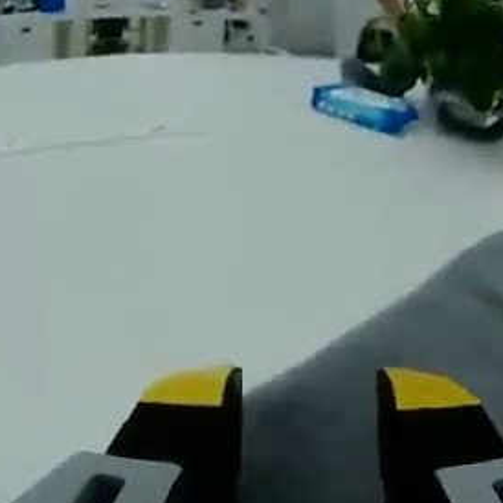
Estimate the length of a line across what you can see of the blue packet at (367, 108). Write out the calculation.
Physical span: about 17.7 cm
Endpoints: (312, 92), (413, 121)
Span in the image = sqrt((413 - 312)^2 + (121 - 92)^2) = 105 px
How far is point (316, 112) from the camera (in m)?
0.63
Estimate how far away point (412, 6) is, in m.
0.67
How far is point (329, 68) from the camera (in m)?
1.05
